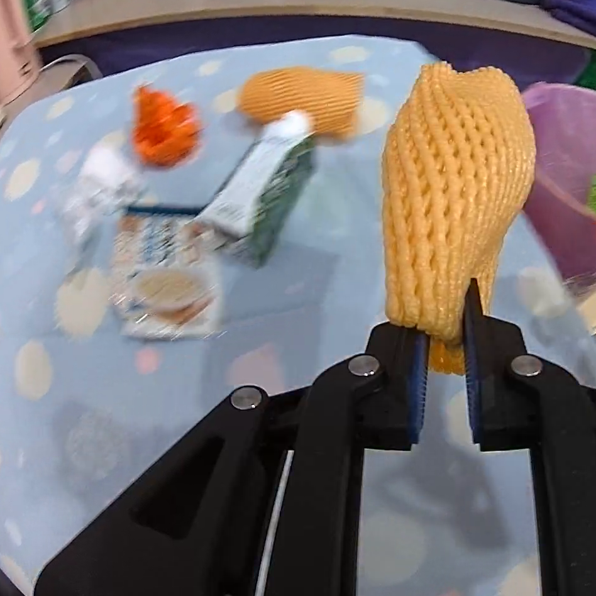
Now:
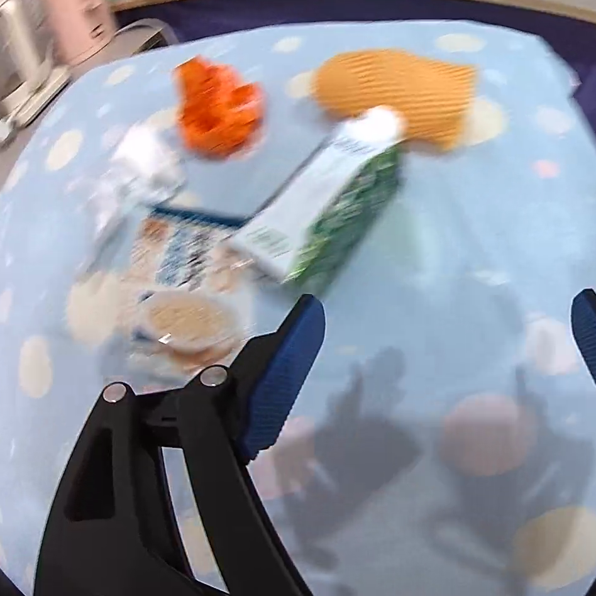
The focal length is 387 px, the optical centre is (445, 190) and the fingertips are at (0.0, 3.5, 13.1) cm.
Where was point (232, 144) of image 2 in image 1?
[179, 153]
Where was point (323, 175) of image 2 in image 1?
[260, 162]
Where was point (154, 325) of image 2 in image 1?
[145, 294]
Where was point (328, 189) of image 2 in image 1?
[265, 171]
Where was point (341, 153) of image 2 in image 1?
[271, 145]
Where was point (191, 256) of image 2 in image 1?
[163, 240]
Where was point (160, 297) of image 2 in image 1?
[144, 273]
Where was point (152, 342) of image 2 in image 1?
[144, 308]
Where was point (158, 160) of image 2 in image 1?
[122, 171]
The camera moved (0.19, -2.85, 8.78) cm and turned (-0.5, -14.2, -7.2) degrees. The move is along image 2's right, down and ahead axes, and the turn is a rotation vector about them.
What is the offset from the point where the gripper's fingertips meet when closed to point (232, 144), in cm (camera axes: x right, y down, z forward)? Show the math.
In image 1: (179, 153)
Lens distortion: too large to triangulate
Estimated depth ≈ 26.4 cm
Right of the camera ≈ -16.4 cm
Down from the camera ≈ -3.5 cm
Offset = (right, down, depth) - fingertips = (-16.4, -3.5, 26.4) - (0.0, 3.5, 13.1) = (-16.4, -7.0, 13.3) cm
Would closing now pinch that exact spot? no
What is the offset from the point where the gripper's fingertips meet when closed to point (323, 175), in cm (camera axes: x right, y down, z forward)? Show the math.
In image 1: (260, 162)
Lens distortion: too large to triangulate
Estimated depth ≈ 21.4 cm
Right of the camera ≈ -7.0 cm
Down from the camera ≈ -0.9 cm
Offset = (right, down, depth) - fingertips = (-7.0, -0.9, 21.4) - (0.0, 3.5, 13.1) = (-7.0, -4.4, 8.3) cm
Would closing now pinch that exact spot? no
